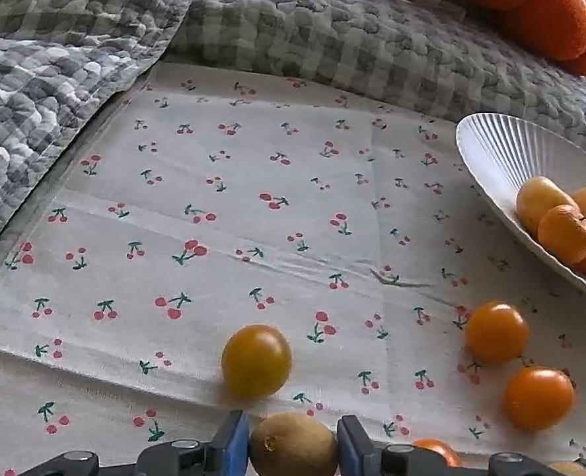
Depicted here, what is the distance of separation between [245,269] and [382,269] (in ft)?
0.26

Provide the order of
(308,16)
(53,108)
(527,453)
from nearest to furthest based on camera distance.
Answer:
(527,453) → (53,108) → (308,16)

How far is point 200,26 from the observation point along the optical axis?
383mm

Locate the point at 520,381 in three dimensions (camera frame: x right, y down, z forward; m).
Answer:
(0.111, 0.067, 0.214)

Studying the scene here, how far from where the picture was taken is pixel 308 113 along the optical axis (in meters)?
0.37

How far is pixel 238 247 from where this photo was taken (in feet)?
0.85

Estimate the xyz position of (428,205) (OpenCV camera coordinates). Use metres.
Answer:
(0.093, -0.024, 0.332)

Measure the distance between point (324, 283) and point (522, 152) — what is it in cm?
24.0

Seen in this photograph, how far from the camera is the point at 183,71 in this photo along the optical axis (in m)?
0.38

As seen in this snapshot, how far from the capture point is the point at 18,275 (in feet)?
0.69

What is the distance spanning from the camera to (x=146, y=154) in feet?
0.97

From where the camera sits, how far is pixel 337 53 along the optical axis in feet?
1.32

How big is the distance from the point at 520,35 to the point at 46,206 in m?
0.53

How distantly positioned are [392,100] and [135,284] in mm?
294

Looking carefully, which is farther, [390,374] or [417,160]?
[417,160]

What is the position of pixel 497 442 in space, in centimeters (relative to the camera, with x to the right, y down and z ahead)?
(9.9, 9.5, 20.7)

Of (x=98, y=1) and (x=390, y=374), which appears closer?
(x=390, y=374)

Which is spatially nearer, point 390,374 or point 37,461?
point 37,461

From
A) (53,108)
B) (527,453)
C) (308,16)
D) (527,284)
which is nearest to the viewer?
(527,453)

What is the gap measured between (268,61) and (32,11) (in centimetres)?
20.4

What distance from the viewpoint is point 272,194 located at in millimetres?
297

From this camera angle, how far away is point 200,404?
18.8 cm

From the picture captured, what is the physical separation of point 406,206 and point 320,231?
74 mm
